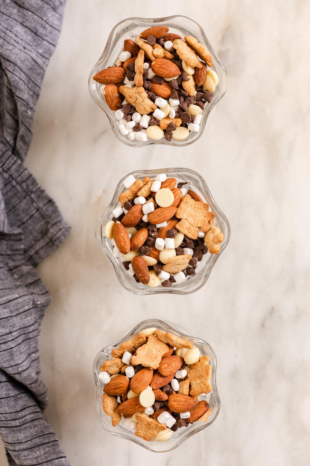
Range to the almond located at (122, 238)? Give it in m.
0.394 metres
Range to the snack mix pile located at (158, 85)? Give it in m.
0.396 metres
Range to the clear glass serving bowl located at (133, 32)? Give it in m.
0.427 metres
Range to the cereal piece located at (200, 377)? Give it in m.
0.404 metres
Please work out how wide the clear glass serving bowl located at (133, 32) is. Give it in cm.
10.0 centimetres
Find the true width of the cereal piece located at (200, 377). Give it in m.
0.016 metres
